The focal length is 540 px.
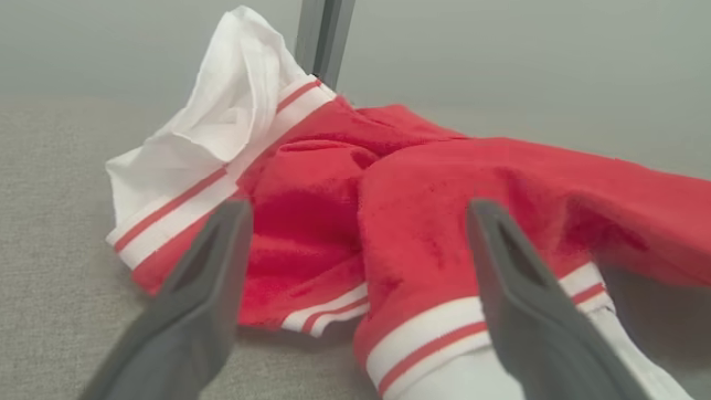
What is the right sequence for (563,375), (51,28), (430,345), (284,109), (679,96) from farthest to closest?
(679,96)
(51,28)
(284,109)
(430,345)
(563,375)

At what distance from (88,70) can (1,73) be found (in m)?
0.087

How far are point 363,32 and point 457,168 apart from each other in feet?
1.691

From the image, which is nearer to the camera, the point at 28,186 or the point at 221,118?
the point at 221,118

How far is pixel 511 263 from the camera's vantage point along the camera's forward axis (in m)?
0.088

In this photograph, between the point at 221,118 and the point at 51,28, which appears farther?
the point at 51,28

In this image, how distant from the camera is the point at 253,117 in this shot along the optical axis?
239mm

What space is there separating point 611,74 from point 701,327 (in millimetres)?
677

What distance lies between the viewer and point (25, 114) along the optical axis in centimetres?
32.8

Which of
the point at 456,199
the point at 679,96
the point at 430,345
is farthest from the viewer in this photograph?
the point at 679,96

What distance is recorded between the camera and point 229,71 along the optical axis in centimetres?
24.1

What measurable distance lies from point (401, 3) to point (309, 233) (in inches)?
20.82

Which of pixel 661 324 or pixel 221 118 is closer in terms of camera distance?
pixel 221 118

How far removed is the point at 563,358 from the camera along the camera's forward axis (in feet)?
0.240

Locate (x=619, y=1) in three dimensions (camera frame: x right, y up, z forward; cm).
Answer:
(39.4, 29.5, 77.7)

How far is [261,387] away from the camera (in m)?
0.204

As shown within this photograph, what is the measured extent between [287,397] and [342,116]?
0.129 meters

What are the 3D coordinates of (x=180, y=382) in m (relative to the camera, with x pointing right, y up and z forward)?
(-0.023, -0.024, 0.075)

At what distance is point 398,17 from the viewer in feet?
2.281

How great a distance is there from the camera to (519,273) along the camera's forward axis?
0.284ft

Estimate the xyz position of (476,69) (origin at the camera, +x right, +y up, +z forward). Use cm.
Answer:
(17.6, 19.2, 78.4)

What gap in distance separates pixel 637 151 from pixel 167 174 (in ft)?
1.426

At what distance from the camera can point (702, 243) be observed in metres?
0.214
